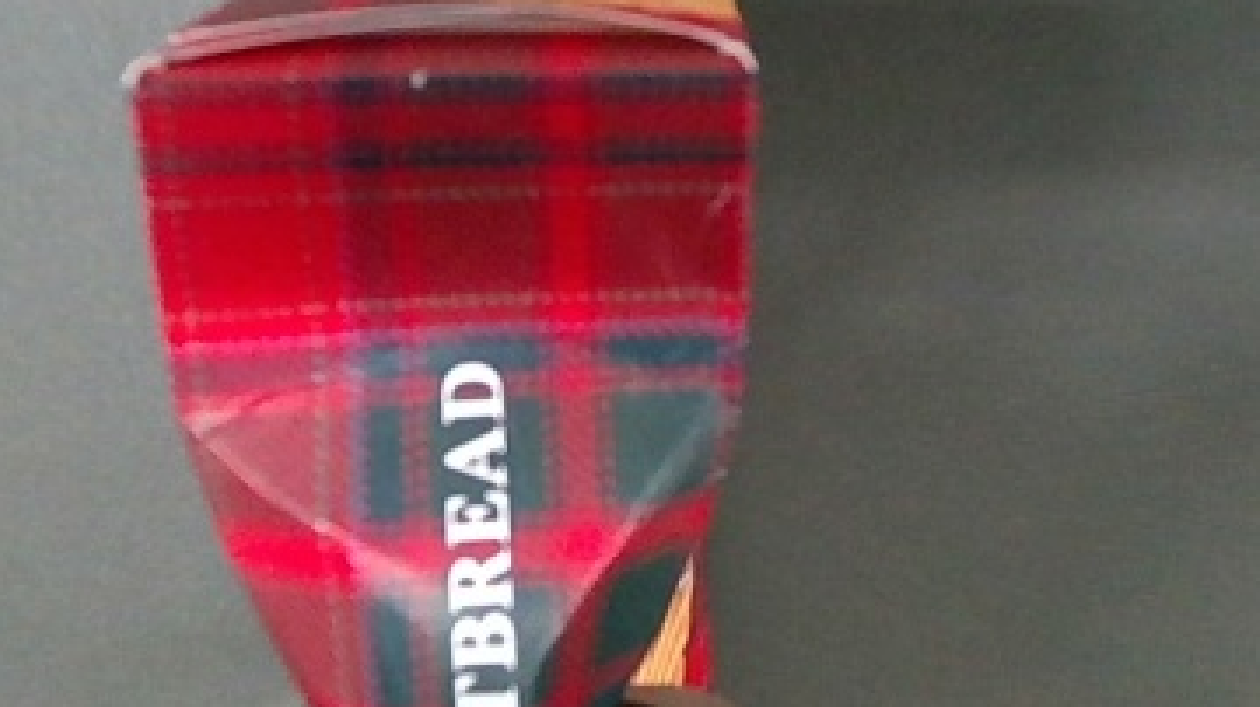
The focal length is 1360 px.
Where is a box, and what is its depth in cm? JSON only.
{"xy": [449, 159], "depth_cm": 8.7}
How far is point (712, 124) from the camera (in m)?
0.086
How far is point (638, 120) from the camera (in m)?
0.086
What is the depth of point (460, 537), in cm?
8.9
